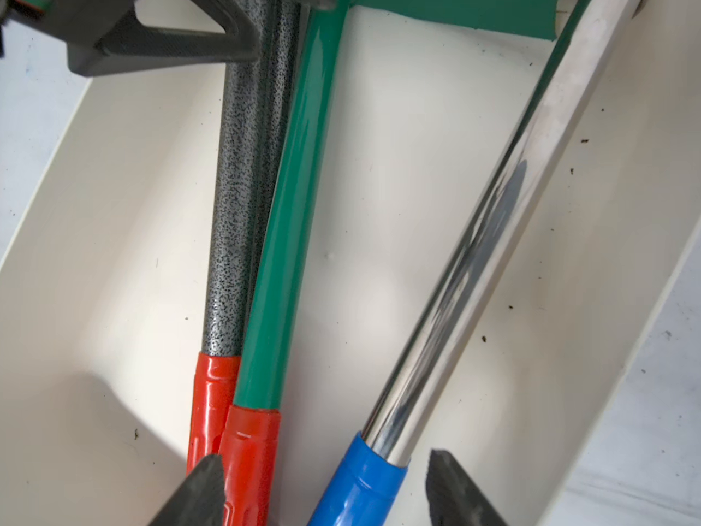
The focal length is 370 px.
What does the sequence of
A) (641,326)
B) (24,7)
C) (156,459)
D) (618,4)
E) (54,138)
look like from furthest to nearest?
(54,138)
(156,459)
(618,4)
(641,326)
(24,7)

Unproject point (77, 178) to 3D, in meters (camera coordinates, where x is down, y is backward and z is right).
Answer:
(-0.042, -0.185, -0.146)

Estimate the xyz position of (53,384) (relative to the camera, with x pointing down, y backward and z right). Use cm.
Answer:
(7.0, -21.2, -18.3)

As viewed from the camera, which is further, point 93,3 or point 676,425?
point 676,425

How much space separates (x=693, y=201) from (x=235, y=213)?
191 mm

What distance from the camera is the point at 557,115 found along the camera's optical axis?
0.164 metres

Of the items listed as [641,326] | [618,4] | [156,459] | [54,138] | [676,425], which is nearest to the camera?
[641,326]

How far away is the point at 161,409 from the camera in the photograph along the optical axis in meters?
0.226

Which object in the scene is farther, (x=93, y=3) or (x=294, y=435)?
(x=294, y=435)

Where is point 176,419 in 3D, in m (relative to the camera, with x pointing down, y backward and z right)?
(0.092, -0.224, -0.111)

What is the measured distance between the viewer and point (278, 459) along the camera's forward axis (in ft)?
0.701

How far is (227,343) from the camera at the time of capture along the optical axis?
0.599 feet

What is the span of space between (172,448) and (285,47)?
0.233m

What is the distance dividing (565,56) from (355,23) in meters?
0.128

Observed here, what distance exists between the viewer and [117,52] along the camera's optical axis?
11.7cm

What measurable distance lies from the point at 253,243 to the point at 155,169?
0.333 ft

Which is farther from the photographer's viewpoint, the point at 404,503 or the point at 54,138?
the point at 54,138

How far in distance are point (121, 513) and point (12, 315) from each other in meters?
0.119

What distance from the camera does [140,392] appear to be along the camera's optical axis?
0.229 meters

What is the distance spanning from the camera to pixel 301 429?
0.214 m

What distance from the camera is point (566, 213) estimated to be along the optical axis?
21.5cm

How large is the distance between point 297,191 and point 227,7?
0.268 ft

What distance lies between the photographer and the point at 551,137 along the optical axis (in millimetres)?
164
